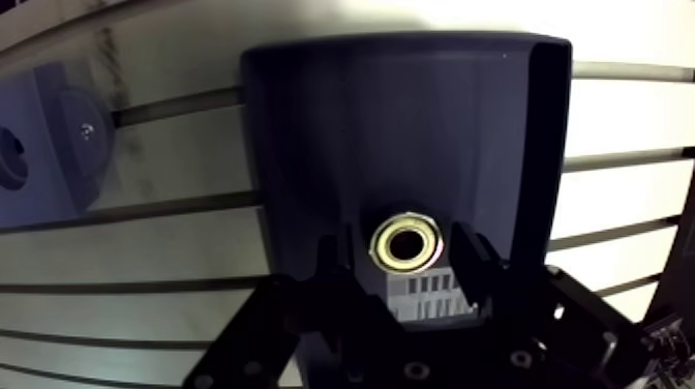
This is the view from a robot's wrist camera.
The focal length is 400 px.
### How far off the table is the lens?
0.164 meters

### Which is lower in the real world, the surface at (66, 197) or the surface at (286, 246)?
The surface at (286, 246)

